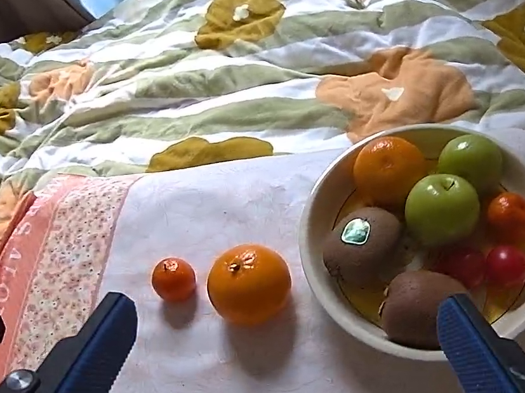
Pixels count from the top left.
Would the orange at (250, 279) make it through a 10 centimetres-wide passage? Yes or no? Yes.
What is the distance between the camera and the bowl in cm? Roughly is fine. 32 centimetres.
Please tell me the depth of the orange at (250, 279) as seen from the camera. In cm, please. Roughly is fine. 26 centimetres.
